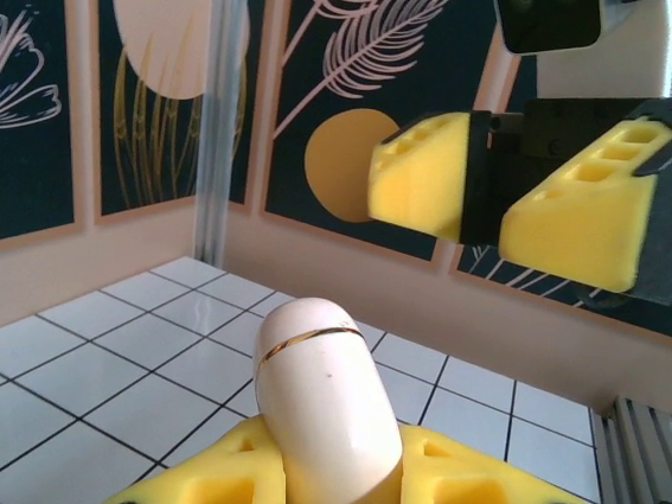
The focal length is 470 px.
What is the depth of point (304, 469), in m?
0.072
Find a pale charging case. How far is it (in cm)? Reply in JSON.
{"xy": [326, 434], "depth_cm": 7.3}
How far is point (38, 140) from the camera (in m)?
0.543
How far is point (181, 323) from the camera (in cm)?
65.5
